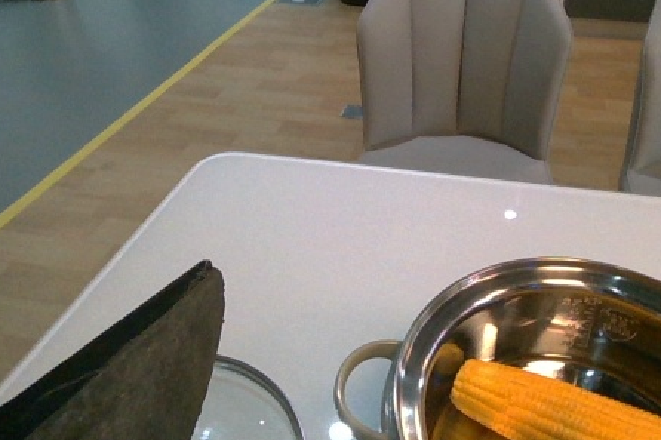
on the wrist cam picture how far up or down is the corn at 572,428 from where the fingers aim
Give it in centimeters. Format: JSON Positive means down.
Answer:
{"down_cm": 27.8}
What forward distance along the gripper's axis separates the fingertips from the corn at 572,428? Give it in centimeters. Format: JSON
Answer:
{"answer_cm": 17.2}
